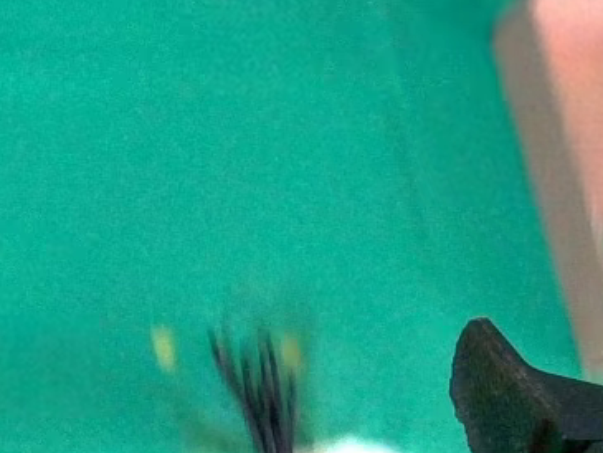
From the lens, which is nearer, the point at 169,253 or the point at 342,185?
the point at 169,253

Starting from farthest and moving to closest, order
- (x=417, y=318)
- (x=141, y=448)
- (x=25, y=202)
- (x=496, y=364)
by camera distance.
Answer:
(x=417, y=318) > (x=25, y=202) > (x=141, y=448) > (x=496, y=364)

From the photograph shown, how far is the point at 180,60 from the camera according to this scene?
0.442 metres

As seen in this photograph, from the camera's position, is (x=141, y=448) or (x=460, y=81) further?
(x=460, y=81)

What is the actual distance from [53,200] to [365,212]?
17.9cm

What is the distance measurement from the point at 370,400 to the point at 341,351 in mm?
30

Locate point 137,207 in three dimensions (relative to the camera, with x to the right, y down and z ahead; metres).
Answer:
(-0.090, -0.011, 0.390)

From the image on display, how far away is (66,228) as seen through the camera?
0.372 m

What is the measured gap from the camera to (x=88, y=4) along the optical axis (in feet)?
1.441

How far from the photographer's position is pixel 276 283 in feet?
1.298

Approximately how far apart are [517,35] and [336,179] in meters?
0.161

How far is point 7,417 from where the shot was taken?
1.051ft

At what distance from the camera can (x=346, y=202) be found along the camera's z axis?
0.433 m

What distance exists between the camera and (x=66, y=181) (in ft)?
1.259

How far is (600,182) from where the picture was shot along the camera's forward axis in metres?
0.496

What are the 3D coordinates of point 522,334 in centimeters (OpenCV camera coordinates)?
(12.2, 6.2, 42.9)

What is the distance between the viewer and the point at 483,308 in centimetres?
42.9

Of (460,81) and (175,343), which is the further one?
(460,81)

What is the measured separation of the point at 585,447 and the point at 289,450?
0.262m

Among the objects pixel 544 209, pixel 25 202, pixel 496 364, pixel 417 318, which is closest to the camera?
pixel 496 364

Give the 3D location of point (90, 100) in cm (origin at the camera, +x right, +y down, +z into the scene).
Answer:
(-12.2, -7.3, 41.0)

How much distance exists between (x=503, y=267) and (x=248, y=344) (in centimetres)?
16.4

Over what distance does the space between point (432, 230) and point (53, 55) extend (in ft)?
0.803
